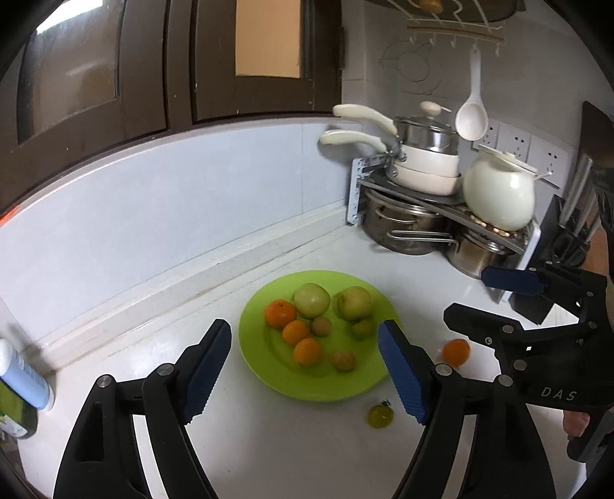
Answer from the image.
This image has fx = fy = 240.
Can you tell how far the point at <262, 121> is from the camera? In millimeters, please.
~355 millimeters
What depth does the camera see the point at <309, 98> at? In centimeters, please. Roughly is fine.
~42 centimeters
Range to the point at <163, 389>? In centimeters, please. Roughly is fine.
~6 centimeters
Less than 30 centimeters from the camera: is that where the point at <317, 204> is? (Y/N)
N
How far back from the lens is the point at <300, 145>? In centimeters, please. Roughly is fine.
~39 centimeters
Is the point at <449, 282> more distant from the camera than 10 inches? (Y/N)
Y
